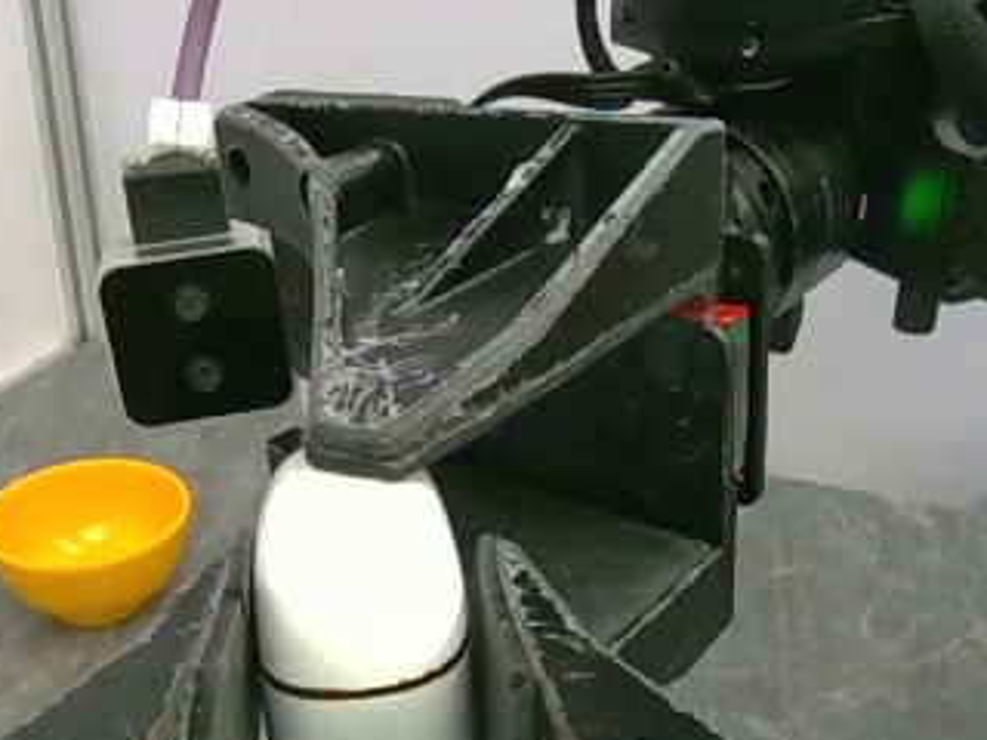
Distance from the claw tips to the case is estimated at 3 cm.
